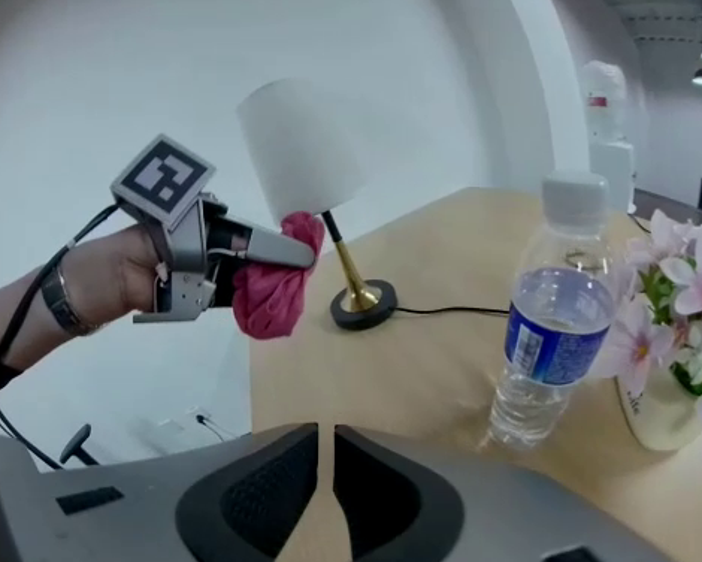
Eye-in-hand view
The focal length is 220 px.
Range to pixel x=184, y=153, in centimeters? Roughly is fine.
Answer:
15 centimeters
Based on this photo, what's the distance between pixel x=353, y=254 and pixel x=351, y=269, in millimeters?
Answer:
312 millimeters
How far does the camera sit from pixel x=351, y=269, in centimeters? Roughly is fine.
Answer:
40 centimeters
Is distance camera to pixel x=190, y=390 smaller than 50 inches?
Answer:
Yes
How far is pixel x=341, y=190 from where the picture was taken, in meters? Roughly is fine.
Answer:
0.29 meters
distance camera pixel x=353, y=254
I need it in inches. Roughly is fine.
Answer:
28 inches
